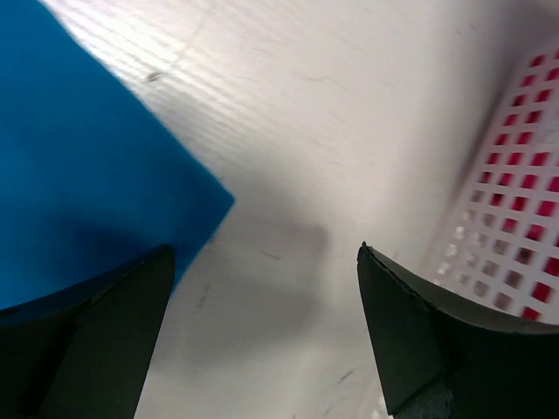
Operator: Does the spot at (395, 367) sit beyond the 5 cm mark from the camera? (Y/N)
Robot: Y
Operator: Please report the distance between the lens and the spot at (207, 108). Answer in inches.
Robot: 5.8 in
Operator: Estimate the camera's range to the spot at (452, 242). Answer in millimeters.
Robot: 185 mm
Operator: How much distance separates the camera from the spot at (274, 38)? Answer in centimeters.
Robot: 14.8 cm
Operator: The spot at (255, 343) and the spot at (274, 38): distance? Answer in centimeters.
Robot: 15.0 cm
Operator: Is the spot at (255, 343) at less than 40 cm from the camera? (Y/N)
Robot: Y
